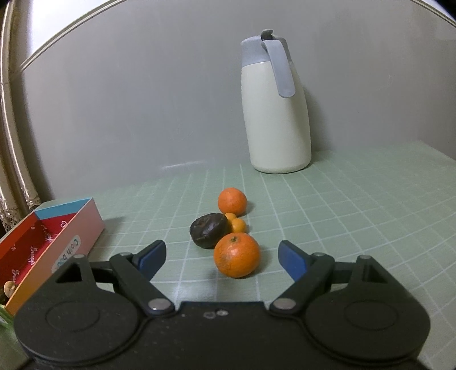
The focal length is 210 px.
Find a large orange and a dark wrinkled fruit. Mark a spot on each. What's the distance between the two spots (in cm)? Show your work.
Large orange: at (236, 252), depth ≈ 17.5 cm
Dark wrinkled fruit: at (208, 229), depth ≈ 22.7 cm
Offset in the image plane ≈ 3.0 cm
Depth offset = 22.7 - 17.5 = 5.2 cm
Total distance = √(offset in the image plane² + depth offset²) = √(3.0² + 5.2²) = 6.0 cm
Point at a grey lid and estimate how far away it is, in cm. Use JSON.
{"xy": [263, 48], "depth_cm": 30.1}
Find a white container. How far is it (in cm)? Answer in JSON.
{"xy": [274, 107], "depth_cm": 34.0}
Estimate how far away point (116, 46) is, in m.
0.417
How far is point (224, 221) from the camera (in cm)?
23.1
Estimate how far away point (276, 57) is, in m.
0.274
